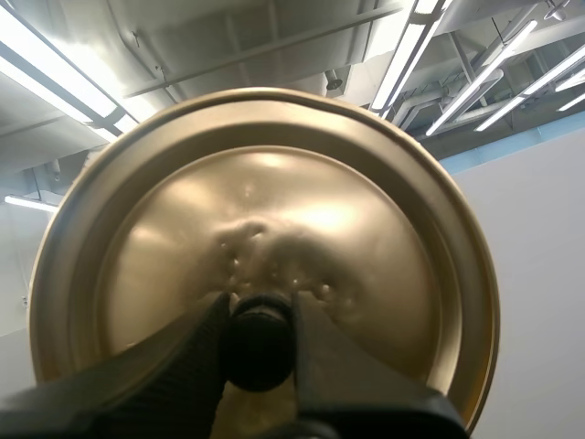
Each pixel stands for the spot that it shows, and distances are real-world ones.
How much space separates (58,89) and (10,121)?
2144 millimetres

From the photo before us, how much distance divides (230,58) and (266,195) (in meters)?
2.432

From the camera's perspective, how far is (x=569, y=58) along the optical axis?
364.1 centimetres

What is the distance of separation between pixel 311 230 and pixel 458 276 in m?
0.059

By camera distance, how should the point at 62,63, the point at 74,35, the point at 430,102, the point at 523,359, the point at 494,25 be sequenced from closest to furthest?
the point at 523,359
the point at 62,63
the point at 74,35
the point at 494,25
the point at 430,102

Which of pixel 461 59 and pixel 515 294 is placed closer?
pixel 515 294

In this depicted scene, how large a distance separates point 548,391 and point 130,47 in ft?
7.892

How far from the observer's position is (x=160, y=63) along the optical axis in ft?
7.263

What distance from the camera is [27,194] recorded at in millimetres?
3594

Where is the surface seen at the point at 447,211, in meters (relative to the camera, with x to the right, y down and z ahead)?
(0.055, -0.003, 0.132)

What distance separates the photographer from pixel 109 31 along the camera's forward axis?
76.12 inches

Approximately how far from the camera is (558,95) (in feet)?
15.424

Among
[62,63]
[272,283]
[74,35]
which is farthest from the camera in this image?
[74,35]

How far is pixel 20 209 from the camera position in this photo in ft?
11.507

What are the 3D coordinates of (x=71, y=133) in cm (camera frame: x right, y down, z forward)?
(-189.9, -71.6, 294.2)

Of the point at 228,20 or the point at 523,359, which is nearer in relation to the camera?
the point at 523,359

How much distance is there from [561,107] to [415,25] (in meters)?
4.958

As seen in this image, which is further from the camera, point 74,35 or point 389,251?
point 74,35

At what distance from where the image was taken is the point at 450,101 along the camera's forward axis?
13.797ft

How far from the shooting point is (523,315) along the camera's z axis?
1.356 ft

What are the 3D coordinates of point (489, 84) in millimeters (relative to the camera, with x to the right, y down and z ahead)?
(2003, -1412, 3705)

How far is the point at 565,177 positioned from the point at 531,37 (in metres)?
3.575

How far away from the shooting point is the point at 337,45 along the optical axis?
2.386 metres
